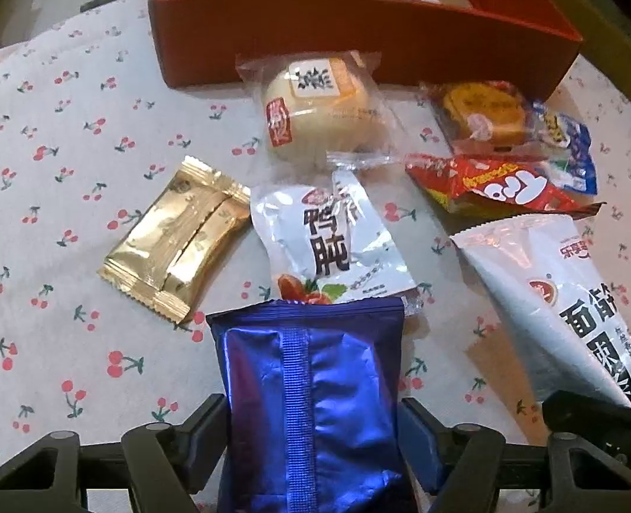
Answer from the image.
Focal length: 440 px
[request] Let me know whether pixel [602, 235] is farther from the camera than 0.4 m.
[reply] no
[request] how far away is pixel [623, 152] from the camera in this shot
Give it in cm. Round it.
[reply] Close to 29 cm.
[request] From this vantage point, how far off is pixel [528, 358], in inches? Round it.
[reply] It's 5 in away.
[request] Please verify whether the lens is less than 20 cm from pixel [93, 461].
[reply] yes
